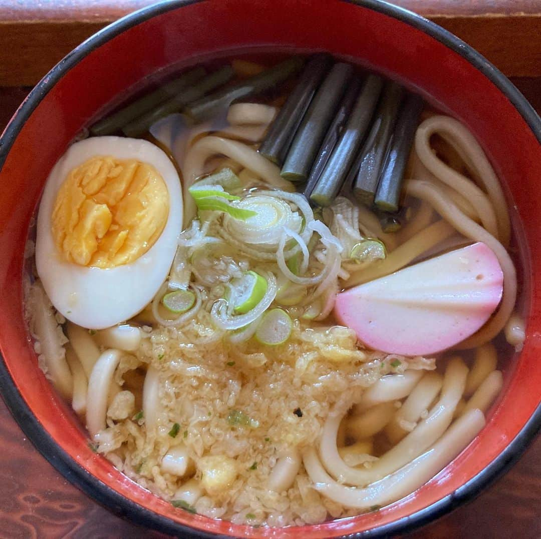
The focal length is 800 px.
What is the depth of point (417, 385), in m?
0.23
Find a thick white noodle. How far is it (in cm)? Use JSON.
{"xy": [403, 474], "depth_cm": 21.8}
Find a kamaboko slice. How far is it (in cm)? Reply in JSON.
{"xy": [425, 303], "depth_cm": 22.9}
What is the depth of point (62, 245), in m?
0.23
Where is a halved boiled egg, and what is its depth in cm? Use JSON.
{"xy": [107, 229], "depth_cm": 23.3}
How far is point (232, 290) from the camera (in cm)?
23.1
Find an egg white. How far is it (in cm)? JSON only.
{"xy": [118, 281], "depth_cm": 23.0}
